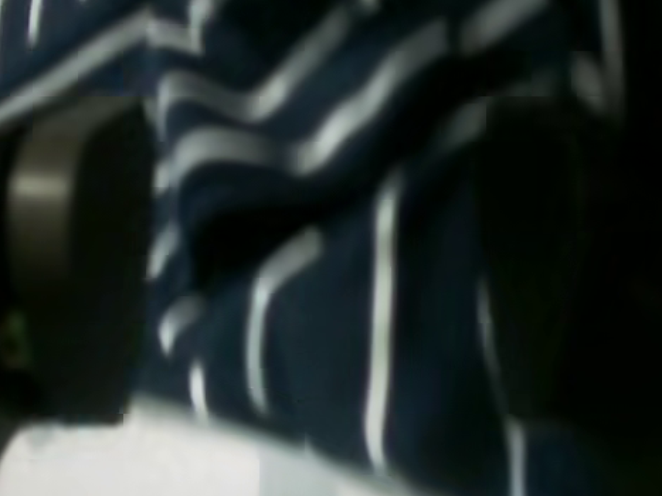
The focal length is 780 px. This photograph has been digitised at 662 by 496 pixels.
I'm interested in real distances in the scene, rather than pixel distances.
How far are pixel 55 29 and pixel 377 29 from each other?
12.9 centimetres

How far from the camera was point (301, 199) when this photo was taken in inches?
6.62

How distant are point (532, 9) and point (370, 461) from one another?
0.313 ft

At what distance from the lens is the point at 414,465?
15.0 centimetres

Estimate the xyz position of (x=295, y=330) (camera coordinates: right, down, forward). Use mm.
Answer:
(-8, 17, 164)

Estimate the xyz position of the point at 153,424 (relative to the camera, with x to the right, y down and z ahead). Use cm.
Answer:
(-4.7, 4.6, 20.7)

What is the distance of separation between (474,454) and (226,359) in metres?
0.06

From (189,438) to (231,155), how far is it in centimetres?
7.5

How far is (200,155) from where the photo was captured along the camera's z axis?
174mm

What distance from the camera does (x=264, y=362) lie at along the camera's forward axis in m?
0.17

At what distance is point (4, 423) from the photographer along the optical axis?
0.291 feet

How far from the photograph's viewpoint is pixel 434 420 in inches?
5.76

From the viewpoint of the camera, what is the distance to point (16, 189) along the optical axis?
3.23 inches

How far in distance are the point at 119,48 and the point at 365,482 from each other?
0.464 feet

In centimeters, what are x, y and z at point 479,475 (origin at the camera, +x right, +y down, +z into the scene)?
(2.7, 4.1, 14.6)

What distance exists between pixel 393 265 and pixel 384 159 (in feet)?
0.08

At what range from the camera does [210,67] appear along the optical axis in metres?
0.19

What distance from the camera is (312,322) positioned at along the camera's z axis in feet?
0.53
